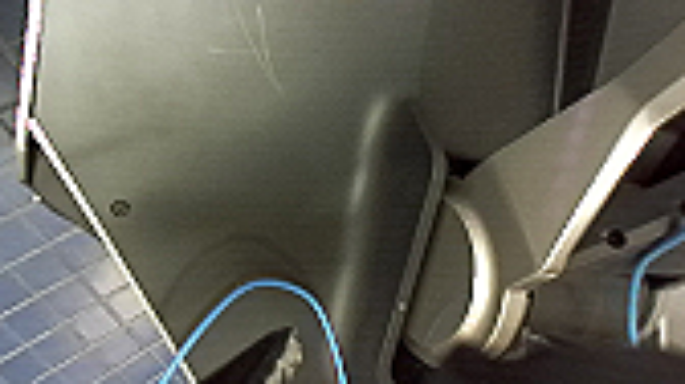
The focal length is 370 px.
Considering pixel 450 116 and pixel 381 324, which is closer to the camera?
pixel 381 324

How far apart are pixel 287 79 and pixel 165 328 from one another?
166 mm

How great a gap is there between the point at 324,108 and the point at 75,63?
13.4 cm

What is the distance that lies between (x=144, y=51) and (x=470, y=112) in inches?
9.95

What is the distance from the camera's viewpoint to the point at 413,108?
0.25m

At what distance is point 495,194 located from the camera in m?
0.21

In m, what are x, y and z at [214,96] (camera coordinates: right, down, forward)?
(-0.071, -0.061, 0.210)

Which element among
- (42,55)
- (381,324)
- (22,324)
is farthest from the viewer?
(22,324)

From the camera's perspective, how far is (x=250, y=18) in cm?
21.2

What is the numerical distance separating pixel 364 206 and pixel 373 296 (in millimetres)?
63

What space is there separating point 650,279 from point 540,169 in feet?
0.46

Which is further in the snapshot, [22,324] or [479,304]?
[22,324]

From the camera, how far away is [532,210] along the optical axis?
197 mm

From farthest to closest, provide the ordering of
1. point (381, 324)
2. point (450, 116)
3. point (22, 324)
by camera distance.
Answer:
point (22, 324), point (450, 116), point (381, 324)

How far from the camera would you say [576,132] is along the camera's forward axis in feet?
0.61

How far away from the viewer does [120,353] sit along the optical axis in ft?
1.75

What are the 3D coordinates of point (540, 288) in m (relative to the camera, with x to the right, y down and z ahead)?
(0.120, 0.050, 0.215)

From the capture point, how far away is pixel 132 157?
19.7 centimetres

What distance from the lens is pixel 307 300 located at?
0.813 ft

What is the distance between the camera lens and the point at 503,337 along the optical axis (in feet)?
0.68

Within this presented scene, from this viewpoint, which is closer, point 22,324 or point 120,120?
point 120,120

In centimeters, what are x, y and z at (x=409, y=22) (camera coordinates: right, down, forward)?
(5.0, -12.4, 25.1)

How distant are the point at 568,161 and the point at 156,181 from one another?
221 millimetres
